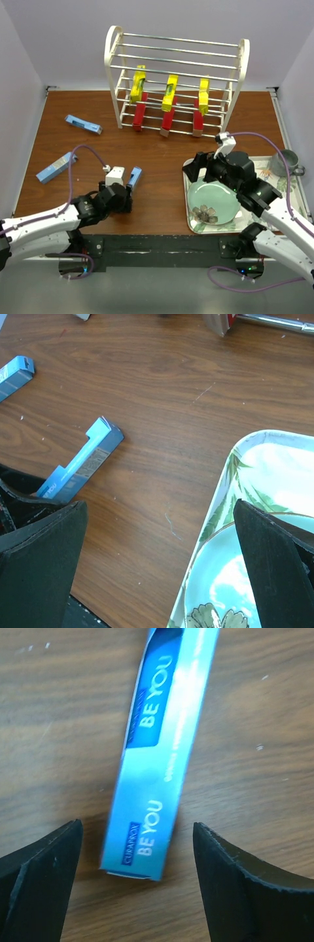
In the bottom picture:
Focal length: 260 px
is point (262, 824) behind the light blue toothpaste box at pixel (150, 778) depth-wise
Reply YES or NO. YES
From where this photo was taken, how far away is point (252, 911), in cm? That's 7 centimetres.
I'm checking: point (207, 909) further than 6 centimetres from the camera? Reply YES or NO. YES
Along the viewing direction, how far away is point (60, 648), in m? Its depth is about 0.15 metres.
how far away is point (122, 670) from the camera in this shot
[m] Estimated at 0.16 metres.
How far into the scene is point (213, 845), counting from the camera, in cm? The camera is 11 centimetres from point (213, 845).
